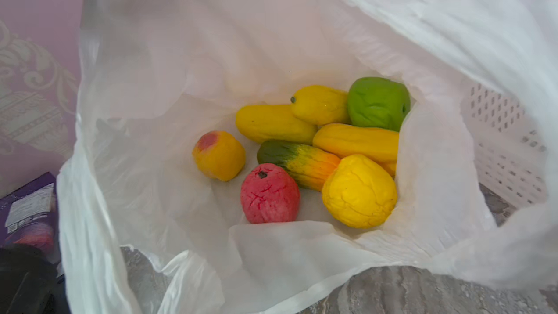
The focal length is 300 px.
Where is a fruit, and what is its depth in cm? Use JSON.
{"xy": [360, 190], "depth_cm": 28.9}
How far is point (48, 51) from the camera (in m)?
0.429
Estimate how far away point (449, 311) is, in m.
0.264
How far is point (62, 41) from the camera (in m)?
0.432
